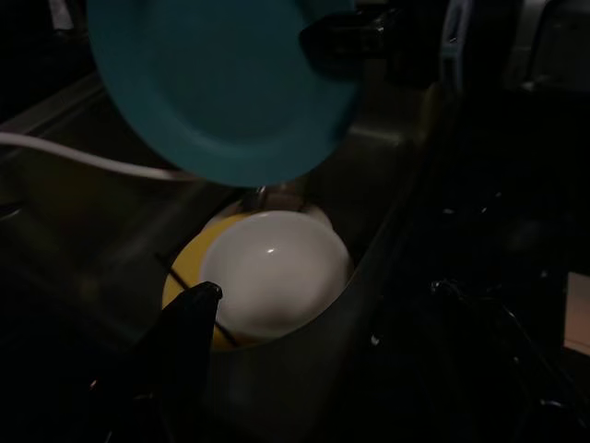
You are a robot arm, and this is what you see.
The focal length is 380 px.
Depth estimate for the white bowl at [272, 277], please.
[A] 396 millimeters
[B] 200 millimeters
[A] 396 millimeters
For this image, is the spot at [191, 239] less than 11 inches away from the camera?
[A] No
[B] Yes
[A] No
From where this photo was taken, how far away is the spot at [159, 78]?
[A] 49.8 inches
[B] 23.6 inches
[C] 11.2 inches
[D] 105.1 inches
[C] 11.2 inches
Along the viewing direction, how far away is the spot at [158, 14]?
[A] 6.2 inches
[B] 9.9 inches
[B] 9.9 inches
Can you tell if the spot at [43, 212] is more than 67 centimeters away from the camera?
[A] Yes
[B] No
[B] No
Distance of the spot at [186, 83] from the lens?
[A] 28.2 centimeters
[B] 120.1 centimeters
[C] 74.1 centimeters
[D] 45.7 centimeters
[A] 28.2 centimeters
